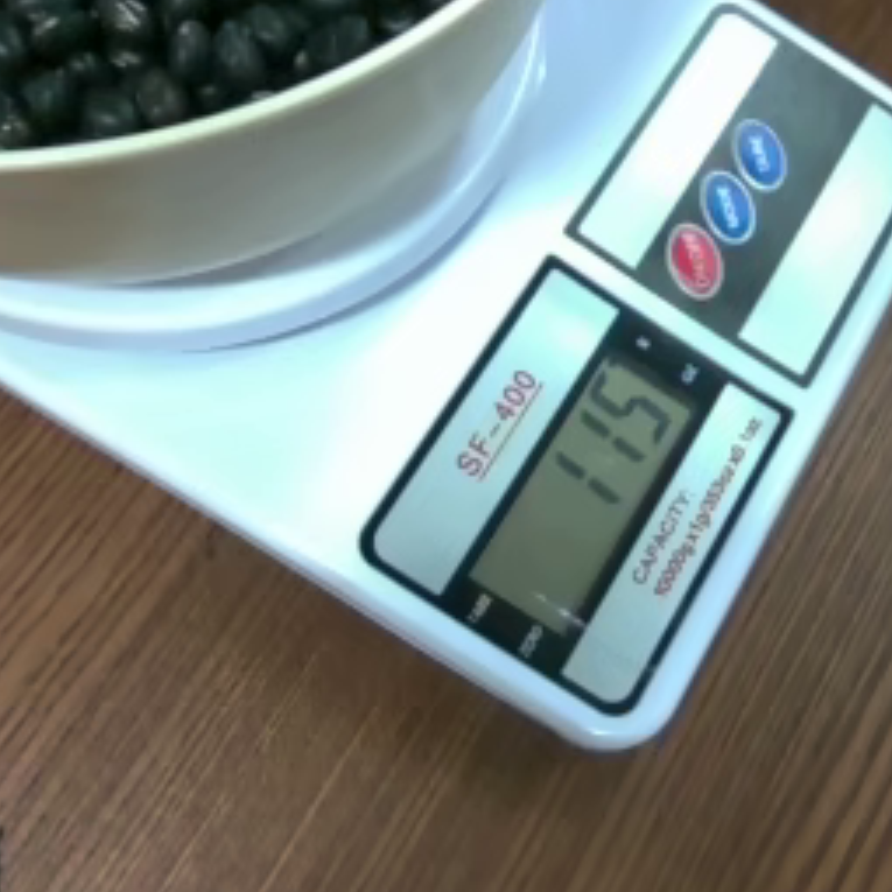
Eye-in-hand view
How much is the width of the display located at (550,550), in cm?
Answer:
I'd estimate 2.0 centimetres.
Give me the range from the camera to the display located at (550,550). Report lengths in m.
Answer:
Depth: 0.203 metres.
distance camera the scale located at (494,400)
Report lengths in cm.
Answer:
The scale located at (494,400) sits about 20.8 centimetres away.
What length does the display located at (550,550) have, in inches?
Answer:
I make the display located at (550,550) about 2.0 inches.
